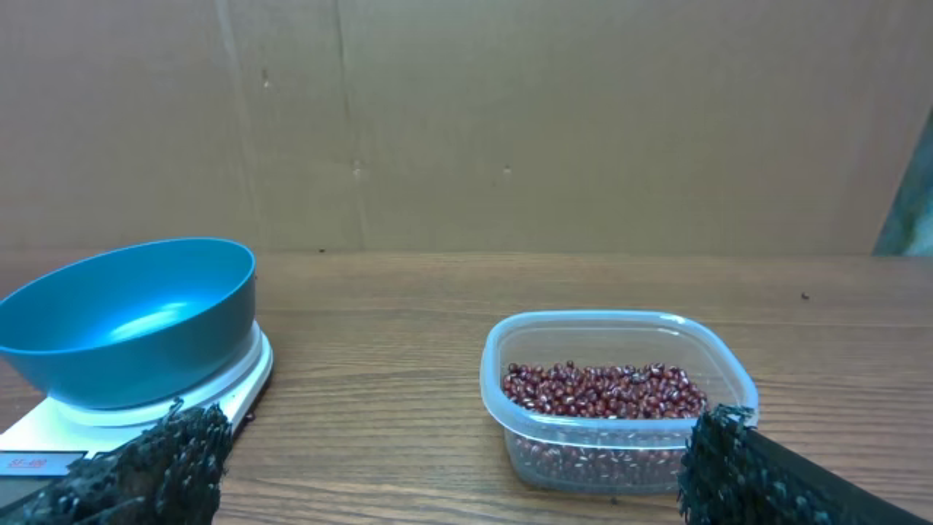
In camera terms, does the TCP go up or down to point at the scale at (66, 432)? down
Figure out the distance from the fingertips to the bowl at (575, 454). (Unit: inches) 7.7
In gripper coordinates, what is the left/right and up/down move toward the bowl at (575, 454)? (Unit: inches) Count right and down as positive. 2.5, 5.4
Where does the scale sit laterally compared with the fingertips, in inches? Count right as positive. -10.7
